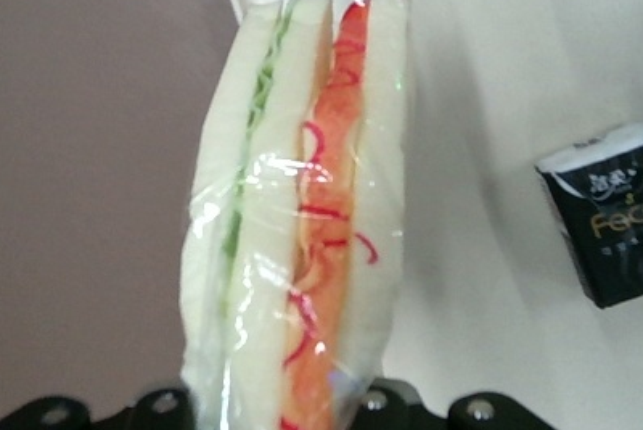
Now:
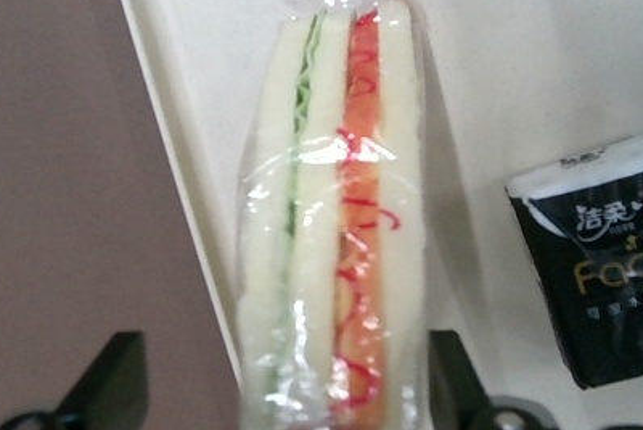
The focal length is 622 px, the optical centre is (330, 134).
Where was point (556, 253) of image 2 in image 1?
[578, 210]
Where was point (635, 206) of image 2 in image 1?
[631, 173]
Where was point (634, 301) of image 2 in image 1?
[634, 241]
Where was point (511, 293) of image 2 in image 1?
[543, 246]
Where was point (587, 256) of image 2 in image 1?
[600, 210]
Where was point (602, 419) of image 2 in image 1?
[615, 337]
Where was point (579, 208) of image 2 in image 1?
[592, 177]
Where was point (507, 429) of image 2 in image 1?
on the gripper
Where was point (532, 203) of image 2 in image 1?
[559, 175]
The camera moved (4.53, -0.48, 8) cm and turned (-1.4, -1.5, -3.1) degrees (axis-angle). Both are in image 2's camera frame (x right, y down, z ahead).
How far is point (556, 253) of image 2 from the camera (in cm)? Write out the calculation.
Match in image 1: (578, 210)
Lens distortion: small
With the camera's turn undone = (578, 210) rotated by (1.4, 1.5, 3.1) degrees = (592, 209)
Parallax in y = 209 - 253 = -44 px
Pixels from centre = 209 - 134 = 75 px
Depth = (focal length * move down - pixels from centre * move ahead) / parallax = (622 * (-0.48) - 75 * 8) / (-44) = (-298.56 - 600) / (-44) = -898.56 / (-44) = 20.4 cm
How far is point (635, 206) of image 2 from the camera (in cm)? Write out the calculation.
Match in image 1: (631, 173)
Lens distortion: small
With the camera's turn undone = (631, 173) rotated by (1.4, 1.5, 3.1) degrees = (649, 175)
Parallax in y = 175 - 206 = -31 px
Pixels from centre = 175 - 134 = 41 px
Depth = (focal length * move down - pixels from centre * move ahead) / parallax = (622 * (-0.48) - 41 * 8) / (-31) = (-298.56 - 328) / (-31) = -626.56 / (-31) = 20.2 cm
